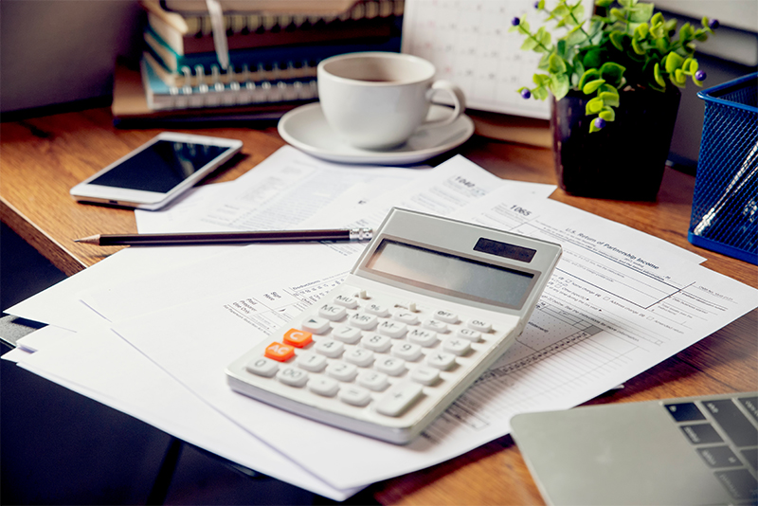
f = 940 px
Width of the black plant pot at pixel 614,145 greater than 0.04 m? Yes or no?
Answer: Yes.
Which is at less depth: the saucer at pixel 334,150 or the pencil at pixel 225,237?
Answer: pencil
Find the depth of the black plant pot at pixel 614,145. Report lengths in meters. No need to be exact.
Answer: 0.62
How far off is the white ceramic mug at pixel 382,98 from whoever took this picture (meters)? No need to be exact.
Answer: 0.66
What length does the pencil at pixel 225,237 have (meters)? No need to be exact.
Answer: 0.18
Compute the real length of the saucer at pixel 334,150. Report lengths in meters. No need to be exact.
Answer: 0.14
